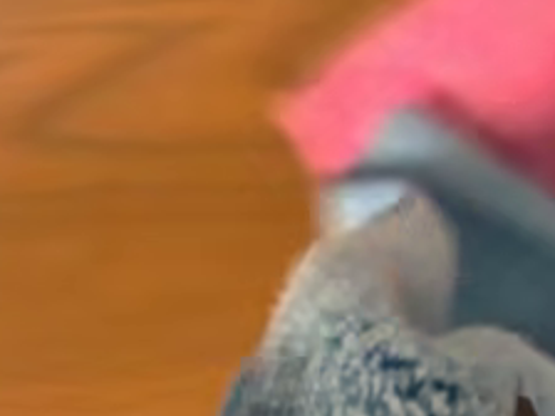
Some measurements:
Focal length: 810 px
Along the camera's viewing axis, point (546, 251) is 24.6 cm out.
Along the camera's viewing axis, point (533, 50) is 25.2 cm out.
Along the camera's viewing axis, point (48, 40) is 42.5 cm out.
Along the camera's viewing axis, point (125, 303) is 35.4 cm out.
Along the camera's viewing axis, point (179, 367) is 33.1 cm out.
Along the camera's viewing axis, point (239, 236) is 33.3 cm out.
